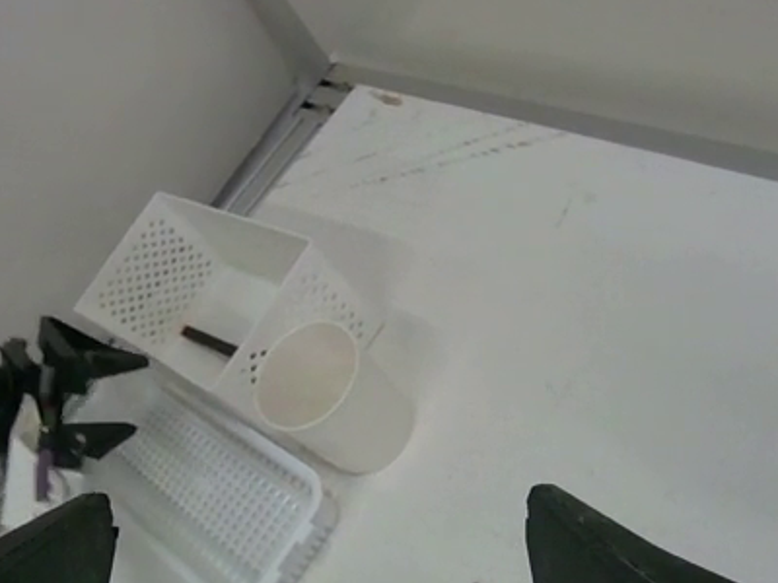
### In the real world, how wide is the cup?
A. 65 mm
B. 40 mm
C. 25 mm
A. 65 mm

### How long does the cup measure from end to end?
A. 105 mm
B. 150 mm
A. 105 mm

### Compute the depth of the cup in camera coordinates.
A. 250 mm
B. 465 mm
B. 465 mm

